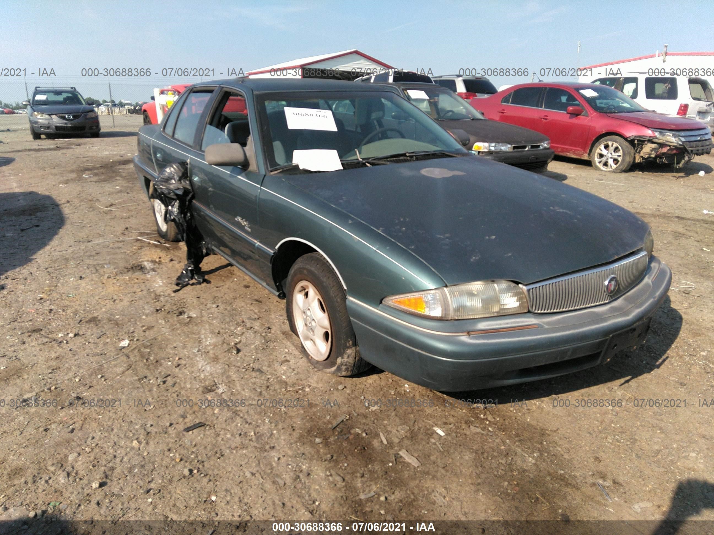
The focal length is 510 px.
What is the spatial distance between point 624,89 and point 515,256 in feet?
42.6

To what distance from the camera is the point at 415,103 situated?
846cm

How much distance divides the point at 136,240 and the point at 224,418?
11.0ft

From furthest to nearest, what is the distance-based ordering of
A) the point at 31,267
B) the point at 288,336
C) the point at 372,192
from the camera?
the point at 31,267
the point at 288,336
the point at 372,192

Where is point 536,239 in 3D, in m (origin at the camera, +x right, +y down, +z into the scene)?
(0.87, -0.14, 2.45)

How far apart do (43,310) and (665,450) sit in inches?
158

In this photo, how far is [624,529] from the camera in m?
1.96

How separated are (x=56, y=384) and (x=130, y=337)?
58cm

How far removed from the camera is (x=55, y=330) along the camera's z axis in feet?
11.3

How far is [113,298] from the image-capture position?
3.94 m

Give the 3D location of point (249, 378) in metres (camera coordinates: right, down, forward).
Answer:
(-0.61, 0.64, 2.92)

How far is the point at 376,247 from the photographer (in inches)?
92.4

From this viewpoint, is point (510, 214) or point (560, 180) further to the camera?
point (560, 180)

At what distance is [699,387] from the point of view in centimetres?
286

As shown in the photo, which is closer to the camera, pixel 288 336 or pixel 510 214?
pixel 510 214

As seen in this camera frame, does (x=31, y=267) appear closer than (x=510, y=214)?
No

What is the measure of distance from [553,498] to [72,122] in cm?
1506

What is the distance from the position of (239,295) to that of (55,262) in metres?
1.94

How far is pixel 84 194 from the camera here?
284 inches

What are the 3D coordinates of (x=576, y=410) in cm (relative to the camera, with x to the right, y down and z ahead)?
(115, 75, 267)

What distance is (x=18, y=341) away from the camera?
3277mm

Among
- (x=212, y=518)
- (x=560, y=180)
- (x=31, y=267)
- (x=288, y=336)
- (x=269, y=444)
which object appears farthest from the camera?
(x=560, y=180)

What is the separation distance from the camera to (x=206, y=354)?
317 cm
